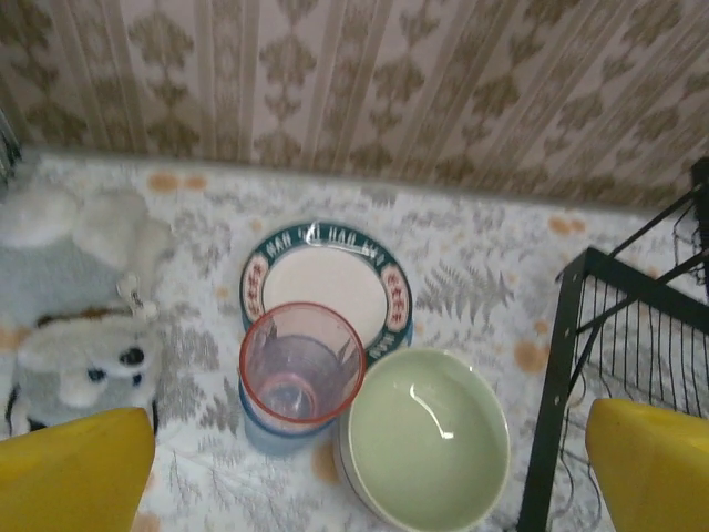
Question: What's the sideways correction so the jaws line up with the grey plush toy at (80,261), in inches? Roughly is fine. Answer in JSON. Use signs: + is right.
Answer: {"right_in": -10}

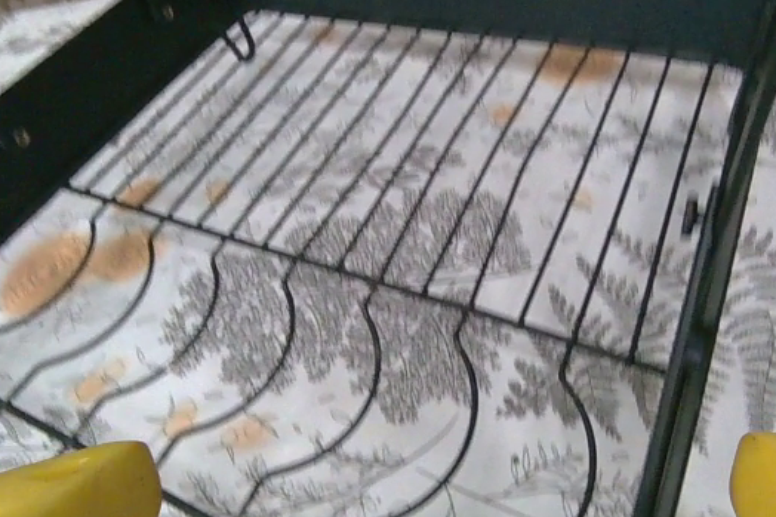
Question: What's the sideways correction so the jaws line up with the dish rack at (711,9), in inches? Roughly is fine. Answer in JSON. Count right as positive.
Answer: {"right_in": 4}

